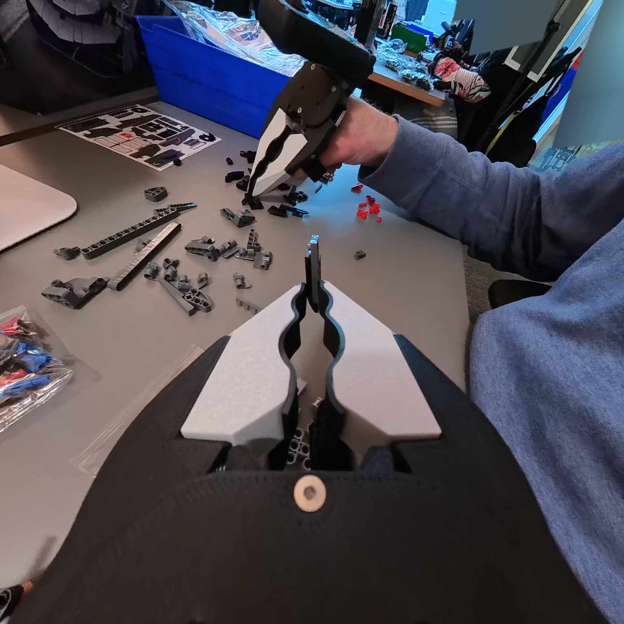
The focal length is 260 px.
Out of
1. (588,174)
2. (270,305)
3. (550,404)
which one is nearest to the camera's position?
(270,305)

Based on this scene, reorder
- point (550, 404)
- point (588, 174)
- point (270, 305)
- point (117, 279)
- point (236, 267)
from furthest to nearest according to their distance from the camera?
point (588, 174), point (236, 267), point (117, 279), point (550, 404), point (270, 305)

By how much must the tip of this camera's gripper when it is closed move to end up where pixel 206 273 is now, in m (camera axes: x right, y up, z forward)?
(-0.101, 0.021, 0.097)

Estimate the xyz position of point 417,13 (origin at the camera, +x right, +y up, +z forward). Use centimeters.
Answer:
(196.0, 557.0, 488.0)

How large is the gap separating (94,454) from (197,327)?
0.103 meters

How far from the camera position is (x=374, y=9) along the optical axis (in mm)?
1305

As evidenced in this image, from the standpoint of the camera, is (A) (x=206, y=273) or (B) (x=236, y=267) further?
(B) (x=236, y=267)

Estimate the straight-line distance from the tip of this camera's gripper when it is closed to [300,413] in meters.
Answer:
0.105

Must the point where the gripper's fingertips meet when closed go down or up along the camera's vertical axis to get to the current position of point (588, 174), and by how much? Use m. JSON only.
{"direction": "up", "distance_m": 0.139}

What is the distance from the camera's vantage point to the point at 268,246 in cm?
30.5

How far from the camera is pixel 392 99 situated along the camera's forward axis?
56.12 inches

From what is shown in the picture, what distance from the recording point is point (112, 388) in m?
0.180

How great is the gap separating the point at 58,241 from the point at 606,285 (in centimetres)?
46.1

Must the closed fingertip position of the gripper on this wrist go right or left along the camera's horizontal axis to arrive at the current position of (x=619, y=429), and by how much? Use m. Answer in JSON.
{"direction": "right", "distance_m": 0.173}

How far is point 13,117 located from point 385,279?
525mm

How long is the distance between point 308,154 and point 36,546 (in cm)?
36.1

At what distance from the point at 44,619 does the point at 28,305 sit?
247 millimetres

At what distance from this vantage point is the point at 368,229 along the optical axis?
1.228 ft

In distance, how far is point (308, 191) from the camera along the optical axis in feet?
1.311

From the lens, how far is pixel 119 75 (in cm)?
43.9

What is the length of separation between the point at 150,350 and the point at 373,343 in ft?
0.603

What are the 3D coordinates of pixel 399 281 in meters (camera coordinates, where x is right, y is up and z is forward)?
(0.107, 0.037, 0.320)

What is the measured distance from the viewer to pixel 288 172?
0.313 m

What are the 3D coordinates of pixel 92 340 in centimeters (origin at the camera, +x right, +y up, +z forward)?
(-16.5, -2.1, 19.6)

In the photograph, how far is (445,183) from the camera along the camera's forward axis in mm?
347

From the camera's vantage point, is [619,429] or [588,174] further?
[588,174]

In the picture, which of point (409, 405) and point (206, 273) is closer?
point (409, 405)
